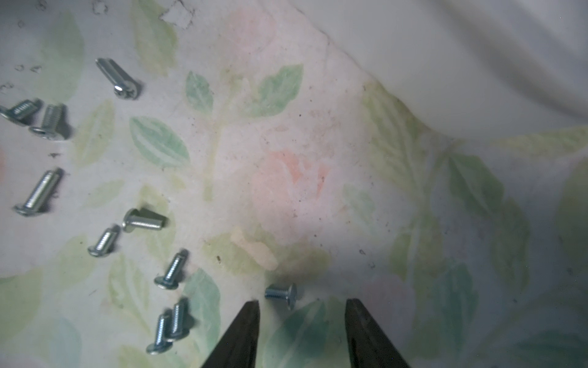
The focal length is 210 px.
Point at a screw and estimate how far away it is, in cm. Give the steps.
Pixel: (274, 293)
Edge pixels: (265, 291), (295, 297)
Size in pixels = sqrt((295 - 265)**2 + (297 - 291)**2) = 31 px
Real size ~ 1.6 cm
Depth = focal length * real size / size in pixels = 210 * 1.6 / 31 = 10.8 cm
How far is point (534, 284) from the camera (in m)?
0.109
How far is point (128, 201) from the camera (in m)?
0.112
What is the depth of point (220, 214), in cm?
11.1
